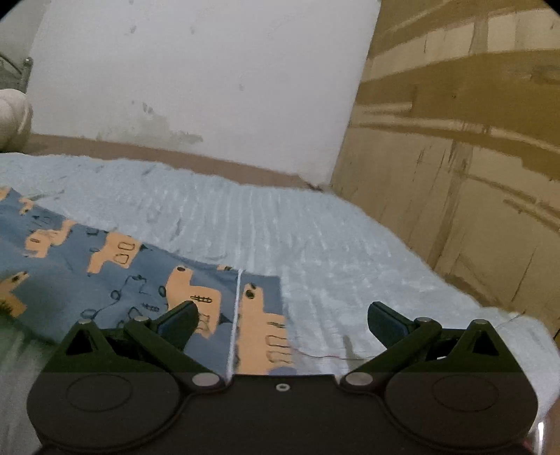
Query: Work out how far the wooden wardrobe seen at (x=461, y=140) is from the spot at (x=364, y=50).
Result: approx. 1075 millimetres
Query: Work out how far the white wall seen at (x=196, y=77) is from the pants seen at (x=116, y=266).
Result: approx. 1378 millimetres
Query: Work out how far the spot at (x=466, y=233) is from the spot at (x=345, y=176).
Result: approx. 837 millimetres
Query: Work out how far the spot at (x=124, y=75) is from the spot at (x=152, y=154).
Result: approx. 628 millimetres
